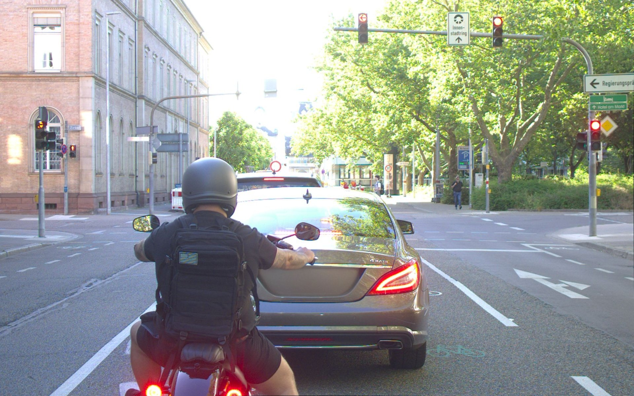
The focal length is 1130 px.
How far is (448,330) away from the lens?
1142cm

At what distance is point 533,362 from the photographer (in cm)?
948

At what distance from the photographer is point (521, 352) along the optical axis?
10.0 metres

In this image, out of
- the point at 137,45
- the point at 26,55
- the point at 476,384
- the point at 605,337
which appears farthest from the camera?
the point at 137,45

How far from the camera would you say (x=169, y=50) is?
67791 mm

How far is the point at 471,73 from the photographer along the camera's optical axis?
2168 inches

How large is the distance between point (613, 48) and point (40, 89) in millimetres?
24989

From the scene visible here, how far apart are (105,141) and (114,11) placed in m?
6.39

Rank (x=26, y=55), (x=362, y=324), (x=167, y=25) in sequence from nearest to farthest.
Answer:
(x=362, y=324)
(x=26, y=55)
(x=167, y=25)

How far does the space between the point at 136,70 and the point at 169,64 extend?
1015 cm

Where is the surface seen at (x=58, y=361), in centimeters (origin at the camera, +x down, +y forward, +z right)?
(141, 959, -218)

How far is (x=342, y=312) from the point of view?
7931mm

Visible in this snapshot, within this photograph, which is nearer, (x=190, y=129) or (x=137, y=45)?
(x=137, y=45)

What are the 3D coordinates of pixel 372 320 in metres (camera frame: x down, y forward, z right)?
(0.87, 7.87, 0.40)

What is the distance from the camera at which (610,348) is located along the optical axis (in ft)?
33.9

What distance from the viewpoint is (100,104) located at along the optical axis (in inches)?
1901

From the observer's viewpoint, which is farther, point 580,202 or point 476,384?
point 580,202

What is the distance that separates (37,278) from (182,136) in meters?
47.0

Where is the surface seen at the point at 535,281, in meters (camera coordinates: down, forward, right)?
(1.32, 17.19, 3.35)

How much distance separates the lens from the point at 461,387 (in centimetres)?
832

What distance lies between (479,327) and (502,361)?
2.11 metres

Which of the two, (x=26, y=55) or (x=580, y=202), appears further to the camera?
(x=580, y=202)

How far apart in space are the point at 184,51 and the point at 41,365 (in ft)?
218
